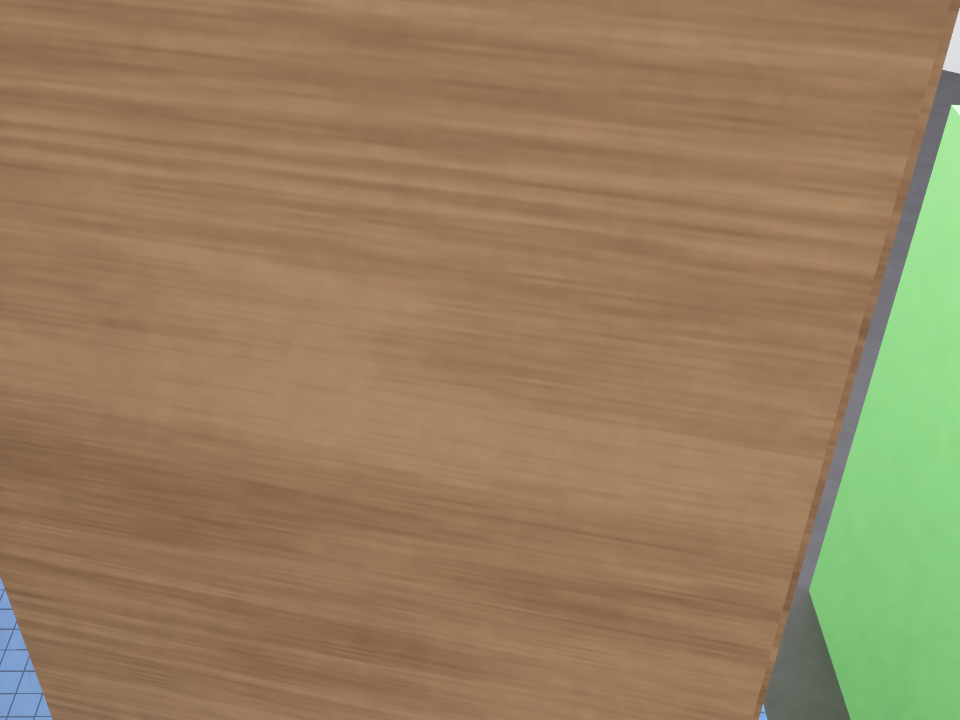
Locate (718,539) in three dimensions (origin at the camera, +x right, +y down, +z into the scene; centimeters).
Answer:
(6.5, 4.9, 30.5)

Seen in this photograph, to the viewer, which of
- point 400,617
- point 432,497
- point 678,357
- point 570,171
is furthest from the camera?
point 400,617

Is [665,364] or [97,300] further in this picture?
[97,300]

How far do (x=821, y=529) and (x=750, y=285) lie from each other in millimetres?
1665

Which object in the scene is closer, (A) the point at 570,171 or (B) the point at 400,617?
(A) the point at 570,171

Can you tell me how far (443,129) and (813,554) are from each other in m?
1.66

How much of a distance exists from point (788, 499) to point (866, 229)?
82 millimetres

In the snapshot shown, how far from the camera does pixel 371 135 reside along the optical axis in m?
0.25

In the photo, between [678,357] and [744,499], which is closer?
[678,357]

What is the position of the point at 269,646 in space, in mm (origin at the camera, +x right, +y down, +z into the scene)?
(-72, 98, 382)

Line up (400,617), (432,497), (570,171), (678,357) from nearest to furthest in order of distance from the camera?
1. (570,171)
2. (678,357)
3. (432,497)
4. (400,617)

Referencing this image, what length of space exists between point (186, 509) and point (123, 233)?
3.93 inches

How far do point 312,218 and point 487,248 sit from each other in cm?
4.4

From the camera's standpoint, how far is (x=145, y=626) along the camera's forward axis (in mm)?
392

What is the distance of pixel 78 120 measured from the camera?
270 millimetres

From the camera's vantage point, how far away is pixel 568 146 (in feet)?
0.80

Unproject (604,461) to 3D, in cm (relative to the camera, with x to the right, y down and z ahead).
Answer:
(3.3, 2.7, 29.8)

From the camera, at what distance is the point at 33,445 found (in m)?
0.35

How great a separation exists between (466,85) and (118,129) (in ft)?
0.29

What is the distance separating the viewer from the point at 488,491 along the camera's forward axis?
0.31m

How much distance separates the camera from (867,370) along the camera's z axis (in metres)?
2.15

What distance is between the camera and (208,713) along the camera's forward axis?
16.40 inches

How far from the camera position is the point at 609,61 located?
0.759ft
